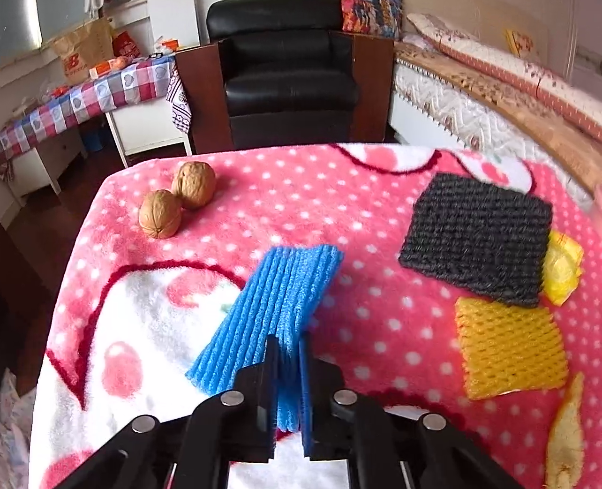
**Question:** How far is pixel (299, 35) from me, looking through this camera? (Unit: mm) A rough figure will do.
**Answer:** Seen from the camera, pixel (299, 35) lies at a depth of 1263 millimetres.

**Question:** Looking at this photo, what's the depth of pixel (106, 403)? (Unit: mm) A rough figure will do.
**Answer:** Seen from the camera, pixel (106, 403) lies at a depth of 105 millimetres.

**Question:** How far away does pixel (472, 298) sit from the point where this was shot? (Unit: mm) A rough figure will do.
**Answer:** The distance between the camera and pixel (472, 298) comes out to 143 millimetres.

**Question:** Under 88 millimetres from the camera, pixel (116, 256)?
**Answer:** No.

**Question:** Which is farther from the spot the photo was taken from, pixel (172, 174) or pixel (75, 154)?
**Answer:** In this photo, of pixel (172, 174) and pixel (75, 154), the more distant one is pixel (75, 154).

